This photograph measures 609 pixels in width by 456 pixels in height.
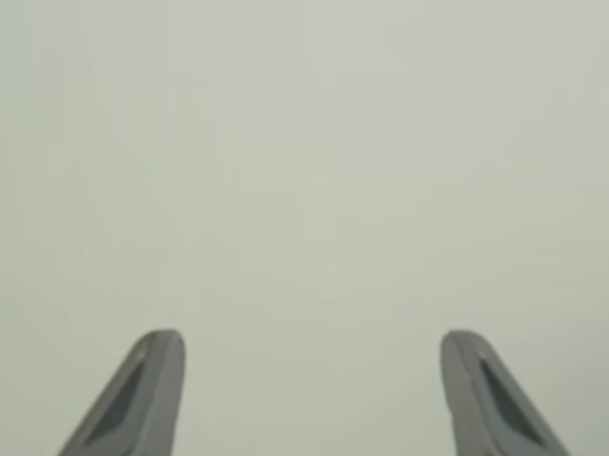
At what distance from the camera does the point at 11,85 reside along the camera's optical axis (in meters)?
0.662

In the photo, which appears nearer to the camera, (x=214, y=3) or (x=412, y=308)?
(x=214, y=3)

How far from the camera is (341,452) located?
2.531ft

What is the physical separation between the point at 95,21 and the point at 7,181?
178 millimetres

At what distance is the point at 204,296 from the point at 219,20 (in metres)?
0.272

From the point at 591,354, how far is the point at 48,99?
628mm

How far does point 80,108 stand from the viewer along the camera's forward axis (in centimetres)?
66.8

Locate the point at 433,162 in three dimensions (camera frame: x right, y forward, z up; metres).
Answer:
(0.130, 0.688, 0.065)

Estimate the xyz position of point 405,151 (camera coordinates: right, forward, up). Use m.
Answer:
(0.102, 0.685, 0.075)

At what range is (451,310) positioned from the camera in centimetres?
72.8

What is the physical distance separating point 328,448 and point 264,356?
5.48 inches

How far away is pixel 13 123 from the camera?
0.671 meters

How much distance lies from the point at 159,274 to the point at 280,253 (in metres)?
0.126

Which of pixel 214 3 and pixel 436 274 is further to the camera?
pixel 436 274

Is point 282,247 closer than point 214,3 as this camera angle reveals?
No

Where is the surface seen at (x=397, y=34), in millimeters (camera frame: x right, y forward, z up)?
(88, 657, 180)

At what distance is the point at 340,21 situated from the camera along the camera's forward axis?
0.654m

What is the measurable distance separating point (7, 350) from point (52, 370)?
0.165 ft

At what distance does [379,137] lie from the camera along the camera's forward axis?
681 millimetres

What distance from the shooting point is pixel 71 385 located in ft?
2.436

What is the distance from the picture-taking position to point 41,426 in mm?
755
